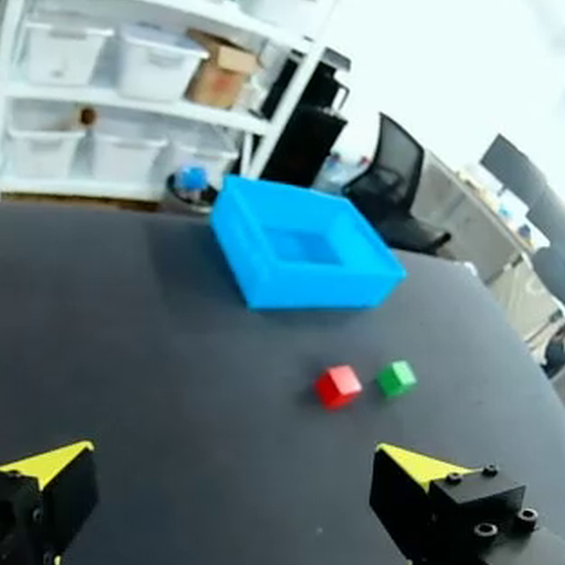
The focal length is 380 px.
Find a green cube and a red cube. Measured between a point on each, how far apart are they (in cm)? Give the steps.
Green cube: pixel (395, 381), depth ≈ 40.6 cm
Red cube: pixel (335, 386), depth ≈ 35.7 cm
Offset in the image plane ≈ 8.7 cm
Depth offset = 40.6 - 35.7 = 4.9 cm
Distance = √(offset in the image plane² + depth offset²) = √(8.7² + 4.9²) = 10.0 cm
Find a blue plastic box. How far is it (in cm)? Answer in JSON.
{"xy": [299, 247], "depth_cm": 55.3}
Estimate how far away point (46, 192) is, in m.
1.402
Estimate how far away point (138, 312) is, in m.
0.353
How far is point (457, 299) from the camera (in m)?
0.703
